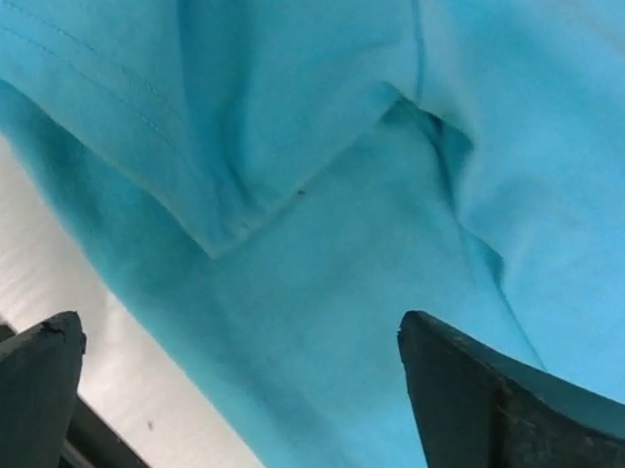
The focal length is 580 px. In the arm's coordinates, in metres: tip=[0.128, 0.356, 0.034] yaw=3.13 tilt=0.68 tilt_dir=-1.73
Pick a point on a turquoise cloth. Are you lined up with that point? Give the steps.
Turquoise cloth: at (349, 125)
Going straight down, the gripper lands at: (229, 295)
Gap right in the image ≈ 0.035 m
Gap up in the image ≈ 0.050 m
Image right, in the arm's axes = (cos(yaw), sin(yaw)) = (cos(3.13), sin(3.13)) = (-1.000, 0.012)
Image up, in the arm's axes = (-sin(yaw), cos(yaw)) = (-0.012, -1.000)
Move = gap right × image right + gap up × image up = 0.035 × (-1.000, 0.012) + 0.050 × (-0.012, -1.000) = (-0.036, -0.050) m
Target = tip + move = (0.128, 0.356) + (-0.036, -0.050) = (0.092, 0.306) m
Length of the move = √((-0.036)² + (-0.050)²) = 0.062 m
Lined up (within 0.02 m)? 0.062 ≥ 0.02, so no
